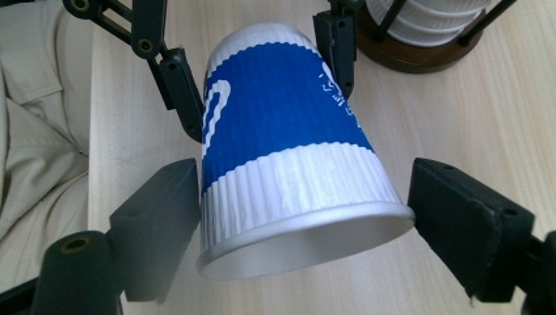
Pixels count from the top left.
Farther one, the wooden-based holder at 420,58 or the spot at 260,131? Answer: The wooden-based holder at 420,58
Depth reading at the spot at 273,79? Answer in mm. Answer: Approx. 99 millimetres
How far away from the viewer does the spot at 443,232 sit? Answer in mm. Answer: Approx. 78 millimetres
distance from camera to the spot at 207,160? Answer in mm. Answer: Approx. 90 millimetres
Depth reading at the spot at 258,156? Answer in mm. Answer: Approx. 82 millimetres
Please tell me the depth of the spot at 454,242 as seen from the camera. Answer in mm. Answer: Approx. 74 millimetres
